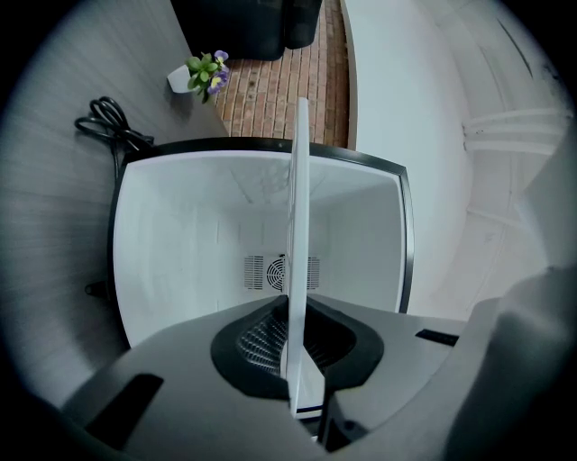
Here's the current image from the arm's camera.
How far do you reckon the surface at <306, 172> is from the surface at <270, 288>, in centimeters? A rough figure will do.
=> 31 centimeters
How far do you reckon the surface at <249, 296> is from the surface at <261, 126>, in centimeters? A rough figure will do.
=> 79 centimeters
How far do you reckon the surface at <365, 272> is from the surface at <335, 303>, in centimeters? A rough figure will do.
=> 16 centimeters
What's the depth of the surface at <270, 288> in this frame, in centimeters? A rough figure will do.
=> 33 centimeters
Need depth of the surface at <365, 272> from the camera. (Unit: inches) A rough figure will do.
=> 8 inches
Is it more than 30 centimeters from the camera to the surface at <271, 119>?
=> Yep
